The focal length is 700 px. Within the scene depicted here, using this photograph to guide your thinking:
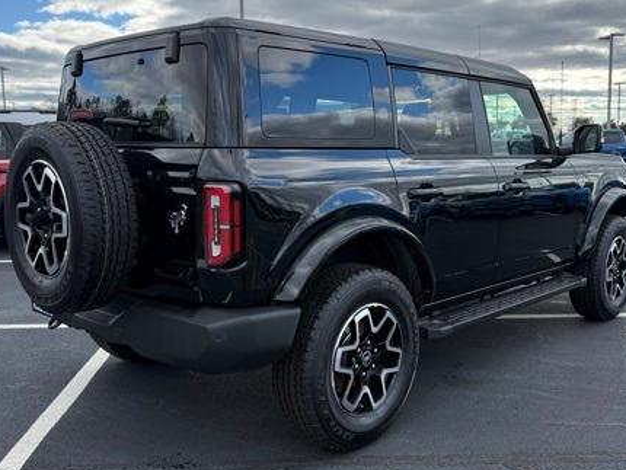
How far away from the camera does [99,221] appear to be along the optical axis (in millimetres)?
2865

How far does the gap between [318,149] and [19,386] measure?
2351 mm

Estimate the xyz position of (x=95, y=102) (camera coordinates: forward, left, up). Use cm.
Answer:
(373, 117, 71)

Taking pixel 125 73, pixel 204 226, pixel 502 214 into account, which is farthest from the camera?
pixel 502 214

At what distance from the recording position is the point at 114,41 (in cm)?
359

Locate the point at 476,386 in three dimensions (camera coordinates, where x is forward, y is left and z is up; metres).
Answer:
(4.15, -0.97, -0.90)

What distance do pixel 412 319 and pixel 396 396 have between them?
15.3 inches

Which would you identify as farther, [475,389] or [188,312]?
[475,389]

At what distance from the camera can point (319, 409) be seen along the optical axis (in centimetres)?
308

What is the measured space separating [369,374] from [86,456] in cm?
137

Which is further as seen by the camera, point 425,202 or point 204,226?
point 425,202

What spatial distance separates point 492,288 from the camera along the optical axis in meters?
4.38

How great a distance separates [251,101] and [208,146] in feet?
0.92

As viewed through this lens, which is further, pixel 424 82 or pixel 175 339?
pixel 424 82

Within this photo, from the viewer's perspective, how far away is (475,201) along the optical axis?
4.01 m

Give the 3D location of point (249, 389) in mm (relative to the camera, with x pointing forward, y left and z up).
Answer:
(4085, 368, -895)

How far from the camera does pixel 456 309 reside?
4.12m

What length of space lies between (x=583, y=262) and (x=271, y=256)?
3195 mm

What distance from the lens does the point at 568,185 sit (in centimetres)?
491

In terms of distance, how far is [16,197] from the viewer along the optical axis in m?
3.36

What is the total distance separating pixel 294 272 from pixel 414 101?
1403 millimetres

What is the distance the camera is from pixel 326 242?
10.1 ft

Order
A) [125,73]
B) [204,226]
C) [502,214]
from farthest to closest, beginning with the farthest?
[502,214] > [125,73] > [204,226]
